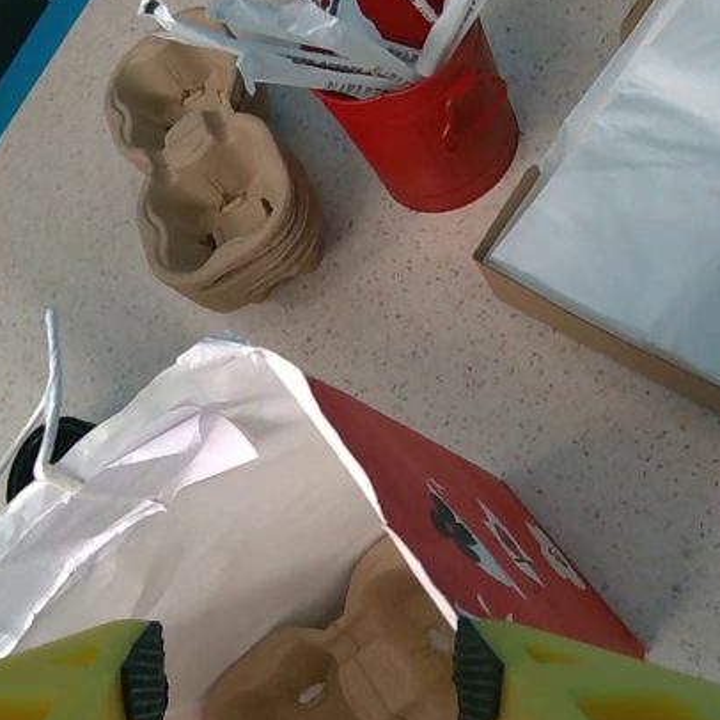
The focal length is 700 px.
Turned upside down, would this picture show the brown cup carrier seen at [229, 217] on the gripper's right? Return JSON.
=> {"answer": "yes"}
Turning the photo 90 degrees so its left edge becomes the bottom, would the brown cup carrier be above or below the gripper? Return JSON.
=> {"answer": "below"}
